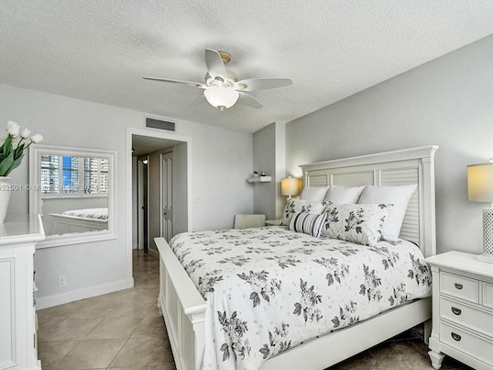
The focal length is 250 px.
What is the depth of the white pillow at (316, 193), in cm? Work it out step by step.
Edge pixels: (300, 194), (326, 194)
Actual size ≈ 33.7 cm
Size in the image = 326 − 300 = 26 px
Distance from the camera = focal length × actual size / size in the image = 250 × 33.7 / 26 = 324.0 cm
